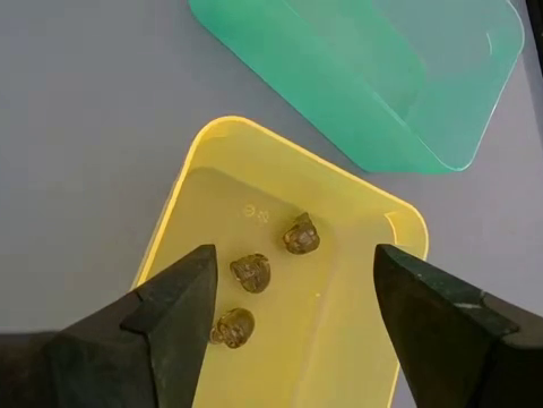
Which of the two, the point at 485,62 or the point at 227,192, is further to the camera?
the point at 485,62

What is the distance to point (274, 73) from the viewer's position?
21.2 centimetres

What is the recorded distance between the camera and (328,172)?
0.554 ft

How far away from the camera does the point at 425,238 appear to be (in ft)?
0.60

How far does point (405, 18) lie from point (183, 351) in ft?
0.94

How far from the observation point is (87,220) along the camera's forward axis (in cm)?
17.8

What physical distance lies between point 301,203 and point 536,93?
28.8cm

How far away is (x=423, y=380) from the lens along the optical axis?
81mm

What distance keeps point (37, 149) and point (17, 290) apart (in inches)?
2.60

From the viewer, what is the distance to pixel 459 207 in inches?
11.52

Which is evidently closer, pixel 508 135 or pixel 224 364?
pixel 224 364

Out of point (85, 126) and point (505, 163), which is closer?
point (85, 126)

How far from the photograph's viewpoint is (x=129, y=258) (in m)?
0.18

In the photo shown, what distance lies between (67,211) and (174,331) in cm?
13.3

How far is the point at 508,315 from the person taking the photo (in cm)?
6.7

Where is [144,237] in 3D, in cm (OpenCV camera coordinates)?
(-6.6, 1.7, 18.9)

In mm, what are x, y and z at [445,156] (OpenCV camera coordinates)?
(100, -27, 214)

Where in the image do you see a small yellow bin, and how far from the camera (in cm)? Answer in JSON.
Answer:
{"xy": [354, 228], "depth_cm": 22.0}
